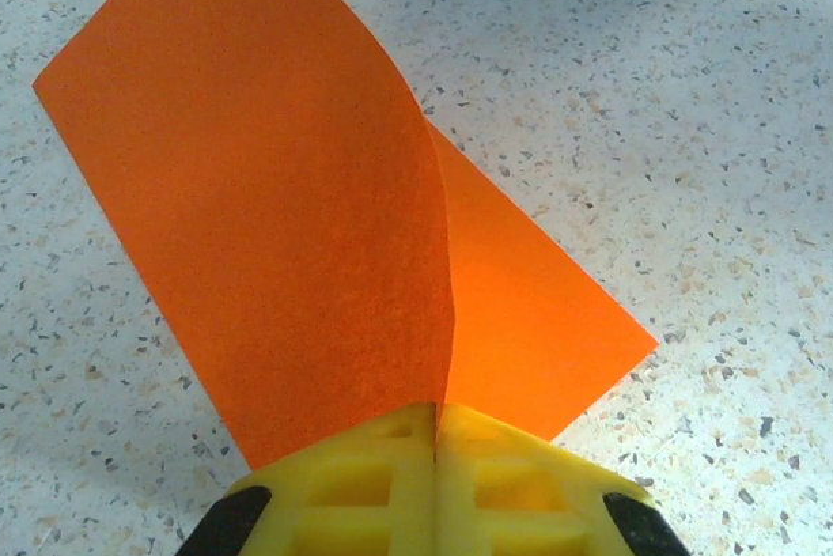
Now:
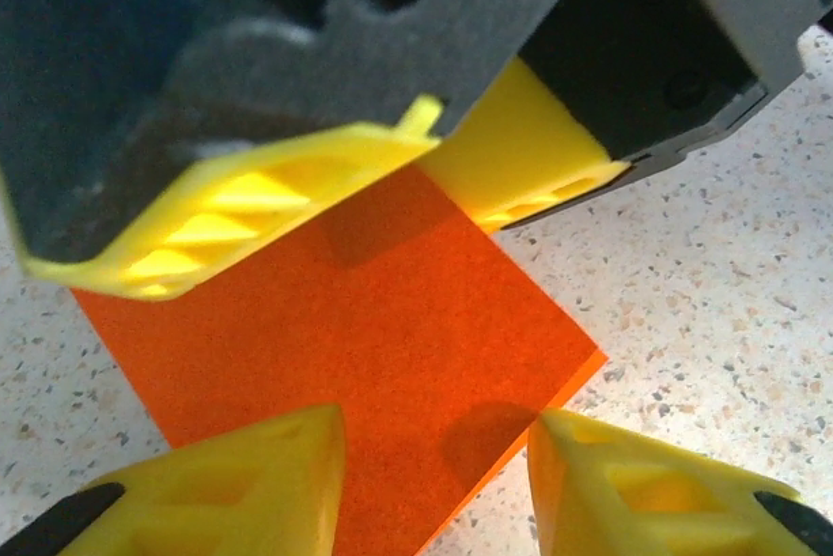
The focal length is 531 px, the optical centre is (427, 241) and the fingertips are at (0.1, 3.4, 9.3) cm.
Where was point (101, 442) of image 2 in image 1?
[164, 385]
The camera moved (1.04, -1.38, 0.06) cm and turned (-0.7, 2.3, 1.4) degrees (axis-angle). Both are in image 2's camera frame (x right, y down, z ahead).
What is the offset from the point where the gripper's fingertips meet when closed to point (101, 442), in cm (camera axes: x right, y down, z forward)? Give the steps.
Same point in image 1: (164, 385)
Lens distortion: small
Corrected for the turn = (164, 385) rotated by (0.7, -2.3, -1.4) degrees = (141, 388)
Shift in y = 388 - 442 = -54 px
Pixels from centre = 388 - 241 = 147 px
Depth = (focal length × move down - pixels from centre × move ahead) / shift = (531 × (-1.38) - 147 × 0.06) / (-54) = (-732.78 - 8.82) / (-54) = -741.6 / (-54) = 13.7 cm
Right of the camera ≈ -8.6 cm
Down from the camera ≈ 5.3 cm
From the fingertips = (right, down, depth) - fingertips = (-8.6, 5.3, 13.7) - (0.1, 3.4, 9.3) = (-8.7, 1.9, 4.4) cm
If I closed now, would that point be between the fingertips? no
